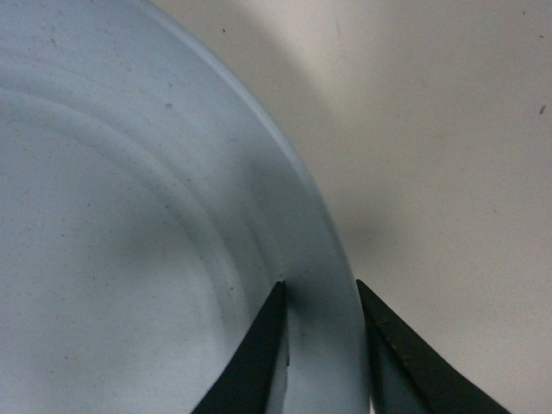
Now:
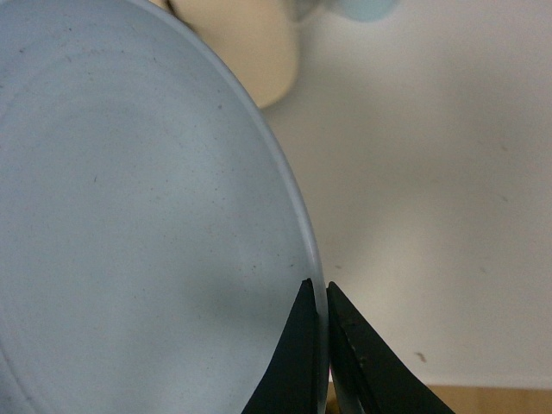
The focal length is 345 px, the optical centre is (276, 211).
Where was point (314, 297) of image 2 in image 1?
on the gripper
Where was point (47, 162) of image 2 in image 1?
out of view
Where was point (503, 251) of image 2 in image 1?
out of view
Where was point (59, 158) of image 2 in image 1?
out of view
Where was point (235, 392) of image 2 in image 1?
out of view
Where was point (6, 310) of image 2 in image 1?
out of view
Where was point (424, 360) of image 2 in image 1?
out of view
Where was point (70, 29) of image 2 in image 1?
out of view
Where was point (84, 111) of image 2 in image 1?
out of view
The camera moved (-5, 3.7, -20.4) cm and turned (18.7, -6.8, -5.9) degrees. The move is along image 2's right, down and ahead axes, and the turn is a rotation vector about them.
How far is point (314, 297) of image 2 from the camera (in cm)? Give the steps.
Match in image 1: it moves with the camera, so can't triangulate
Depth: about 9.1 cm
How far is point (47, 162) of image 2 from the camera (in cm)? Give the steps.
Match in image 1: out of view, so can't triangulate
Depth: about 14.1 cm
